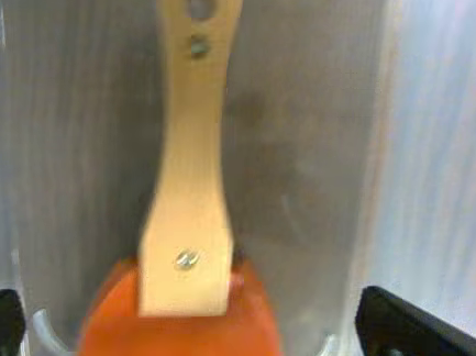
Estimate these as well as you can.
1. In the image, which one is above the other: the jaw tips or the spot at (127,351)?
the jaw tips
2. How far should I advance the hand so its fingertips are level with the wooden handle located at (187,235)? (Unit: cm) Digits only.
5.0
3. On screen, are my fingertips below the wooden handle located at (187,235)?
yes
